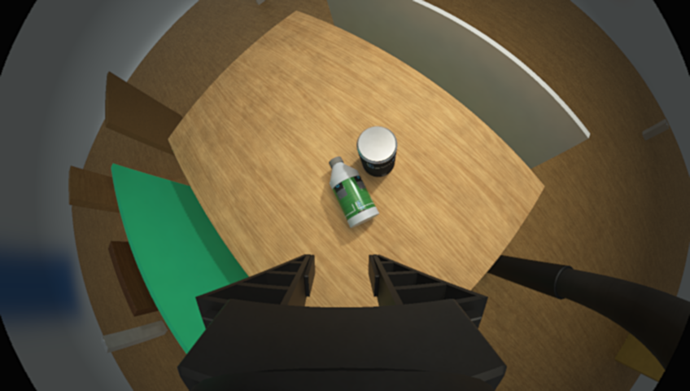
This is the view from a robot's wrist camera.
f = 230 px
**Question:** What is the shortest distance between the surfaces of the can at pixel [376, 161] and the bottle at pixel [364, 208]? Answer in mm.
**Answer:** about 15 mm

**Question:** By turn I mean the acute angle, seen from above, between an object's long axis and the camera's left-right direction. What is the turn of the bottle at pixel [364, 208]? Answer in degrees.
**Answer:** about 64°

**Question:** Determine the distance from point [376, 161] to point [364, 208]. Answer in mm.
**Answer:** about 93 mm

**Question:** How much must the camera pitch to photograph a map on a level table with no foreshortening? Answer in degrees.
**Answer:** about 13°

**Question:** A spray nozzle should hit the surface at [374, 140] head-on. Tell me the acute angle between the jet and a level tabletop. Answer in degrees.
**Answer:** about 90°

